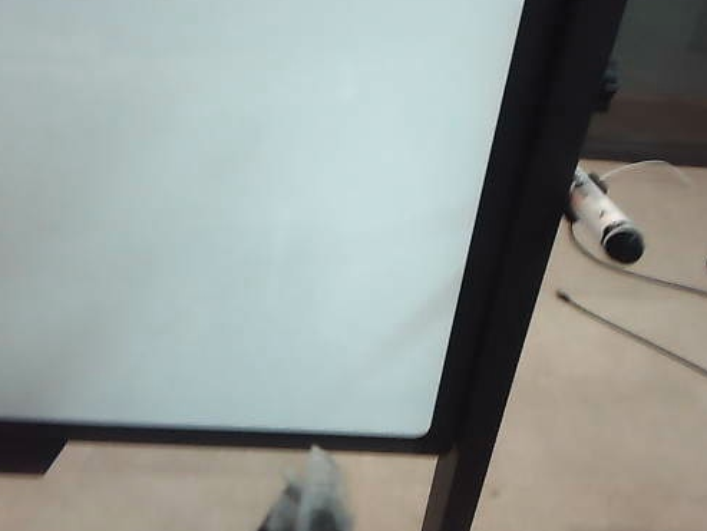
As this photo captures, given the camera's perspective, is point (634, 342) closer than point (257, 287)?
No

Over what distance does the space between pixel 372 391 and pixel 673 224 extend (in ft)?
6.96

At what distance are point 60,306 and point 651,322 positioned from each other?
165.0 centimetres

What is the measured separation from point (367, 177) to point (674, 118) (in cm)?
262.8

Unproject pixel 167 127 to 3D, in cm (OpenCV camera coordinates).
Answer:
(-8.1, -6.1, 28.5)

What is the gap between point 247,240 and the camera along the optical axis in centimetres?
31.7

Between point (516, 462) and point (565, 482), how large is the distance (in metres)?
0.09

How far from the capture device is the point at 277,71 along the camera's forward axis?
273mm

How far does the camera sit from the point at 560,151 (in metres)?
0.28

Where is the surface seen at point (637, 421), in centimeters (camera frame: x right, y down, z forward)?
(59.7, 32.6, 137.8)

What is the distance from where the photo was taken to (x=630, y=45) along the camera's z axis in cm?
236.5

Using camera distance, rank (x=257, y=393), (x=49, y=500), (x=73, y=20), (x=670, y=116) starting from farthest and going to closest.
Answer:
(x=670, y=116) > (x=49, y=500) > (x=257, y=393) > (x=73, y=20)

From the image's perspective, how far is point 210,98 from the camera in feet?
0.91

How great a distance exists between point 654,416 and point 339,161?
1.33 metres

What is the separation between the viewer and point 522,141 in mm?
285

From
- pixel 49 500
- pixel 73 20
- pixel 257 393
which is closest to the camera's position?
pixel 73 20

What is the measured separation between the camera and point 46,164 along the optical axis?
0.962 feet

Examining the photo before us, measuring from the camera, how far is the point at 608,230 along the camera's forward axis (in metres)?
0.26

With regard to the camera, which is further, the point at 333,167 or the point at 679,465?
the point at 679,465

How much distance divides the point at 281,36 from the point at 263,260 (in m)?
0.11

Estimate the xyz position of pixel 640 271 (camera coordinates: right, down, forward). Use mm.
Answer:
(842, 19, 1906)

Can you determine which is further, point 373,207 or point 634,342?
point 634,342

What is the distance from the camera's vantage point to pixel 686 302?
179.6 centimetres
